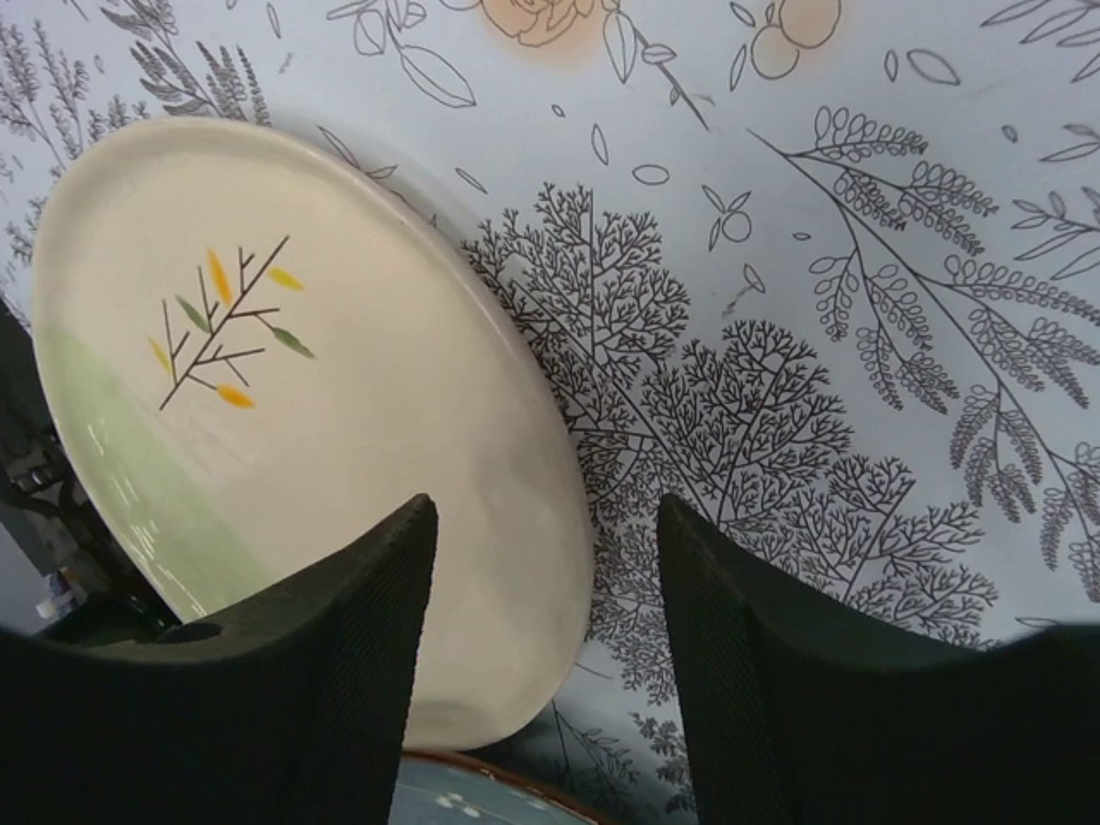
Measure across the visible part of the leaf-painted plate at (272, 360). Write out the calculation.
True span ≈ 20.3 cm
Opposite edges: (90, 150), (538, 711)
Apparent span = √((538 − 90)² + (711 − 150)²) = 718 px
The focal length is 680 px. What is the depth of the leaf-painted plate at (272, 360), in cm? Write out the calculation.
Distance from the camera = focal length × true span ÷ apparent span = 680 × 20.3 ÷ 718 = 19.2 cm
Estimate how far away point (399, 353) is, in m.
0.175
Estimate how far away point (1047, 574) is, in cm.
13.3
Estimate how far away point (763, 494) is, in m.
0.153
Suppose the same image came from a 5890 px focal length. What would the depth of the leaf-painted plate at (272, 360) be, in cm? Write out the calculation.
Distance from the camera = focal length × true span ÷ apparent span = 5890 × 20.3 ÷ 718 = 166.5 cm
